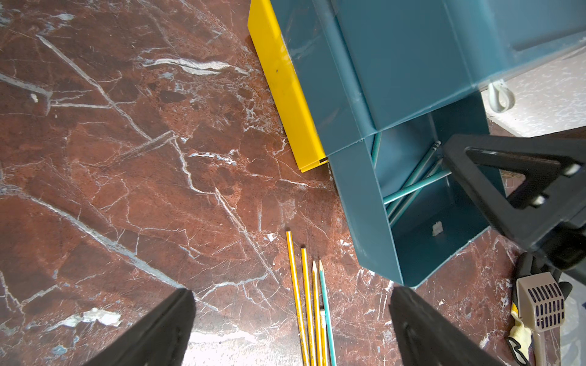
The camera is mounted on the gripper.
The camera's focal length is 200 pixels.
Can you tell how far the marble table near [127, 159] is from the camera? A rough figure will do.
9 inches
